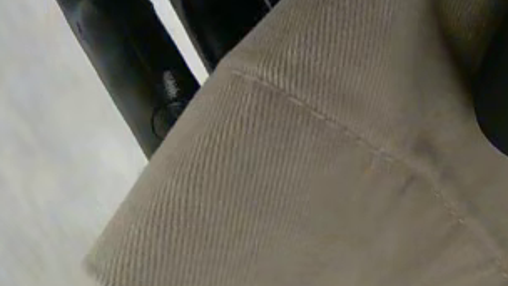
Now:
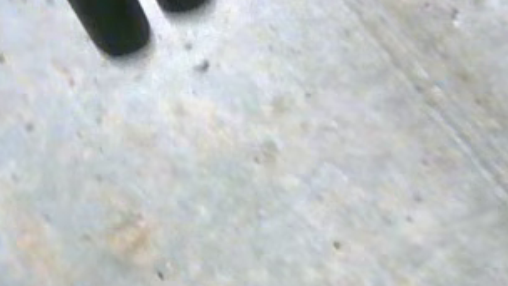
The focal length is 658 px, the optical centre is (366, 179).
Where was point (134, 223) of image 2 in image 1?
out of view
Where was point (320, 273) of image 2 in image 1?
out of view
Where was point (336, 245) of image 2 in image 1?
out of view
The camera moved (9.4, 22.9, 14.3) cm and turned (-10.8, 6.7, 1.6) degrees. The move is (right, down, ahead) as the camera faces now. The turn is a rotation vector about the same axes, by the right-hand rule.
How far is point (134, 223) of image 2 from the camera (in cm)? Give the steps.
In image 1: out of view, so can't triangulate
Depth by eye ≈ 46.0 cm
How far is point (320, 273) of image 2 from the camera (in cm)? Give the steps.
In image 1: out of view, so can't triangulate
Depth by eye ≈ 46.1 cm
